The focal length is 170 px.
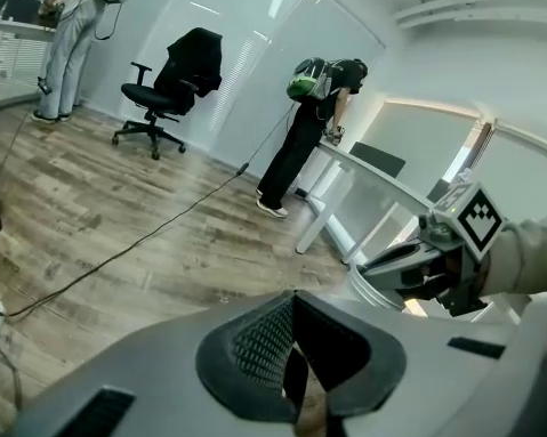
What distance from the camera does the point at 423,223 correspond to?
0.651 ft

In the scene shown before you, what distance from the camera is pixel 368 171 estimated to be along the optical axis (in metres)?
0.798

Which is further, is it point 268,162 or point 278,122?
point 268,162

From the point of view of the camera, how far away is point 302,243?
124.7 centimetres

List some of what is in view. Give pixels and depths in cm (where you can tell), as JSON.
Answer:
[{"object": "cup", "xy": [365, 290], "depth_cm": 16.5}, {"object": "glass desk", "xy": [372, 189]}, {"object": "person", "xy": [310, 132], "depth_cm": 130.4}]

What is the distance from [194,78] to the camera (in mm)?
1226

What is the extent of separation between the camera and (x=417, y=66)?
44.83 inches

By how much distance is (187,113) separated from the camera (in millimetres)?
1609

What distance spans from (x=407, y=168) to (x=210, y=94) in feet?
6.913

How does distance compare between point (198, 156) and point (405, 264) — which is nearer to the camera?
point (405, 264)

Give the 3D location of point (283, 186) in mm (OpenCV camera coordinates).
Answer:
(87, -279, 1479)

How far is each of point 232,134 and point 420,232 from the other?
78.62 inches

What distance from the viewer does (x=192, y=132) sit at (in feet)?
5.710

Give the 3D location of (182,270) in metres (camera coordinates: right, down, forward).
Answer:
(-0.394, 0.226, 0.697)

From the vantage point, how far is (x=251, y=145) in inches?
75.22

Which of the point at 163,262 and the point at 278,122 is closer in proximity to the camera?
the point at 163,262

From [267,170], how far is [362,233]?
3.811 feet

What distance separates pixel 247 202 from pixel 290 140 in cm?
66.1
